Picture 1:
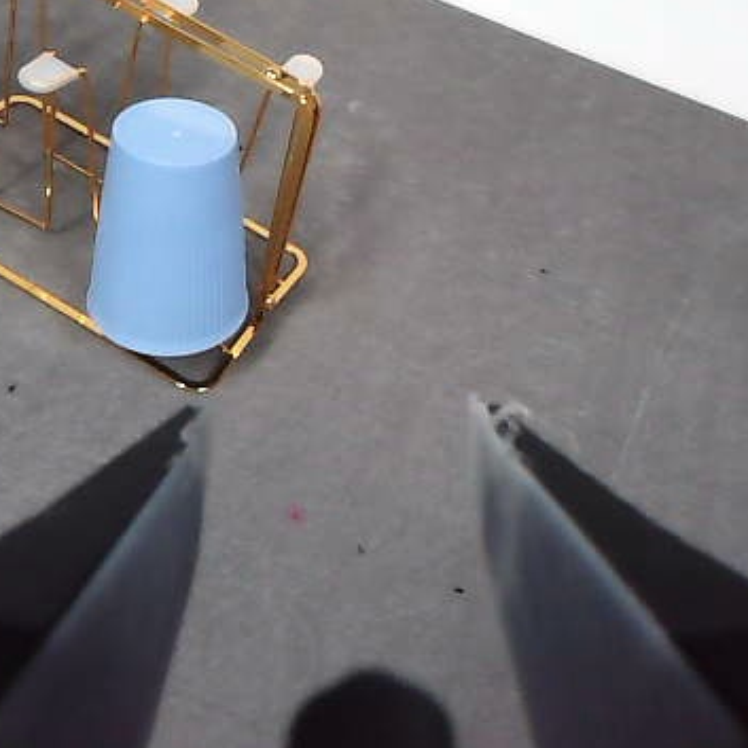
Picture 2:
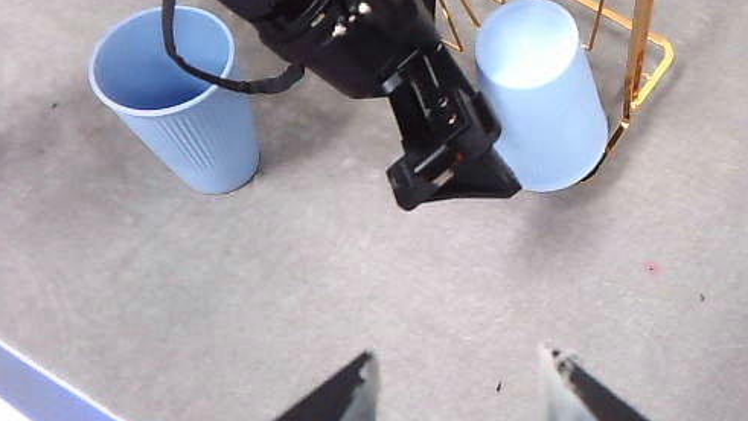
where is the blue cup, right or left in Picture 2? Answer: Right
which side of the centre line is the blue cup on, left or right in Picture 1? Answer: Left
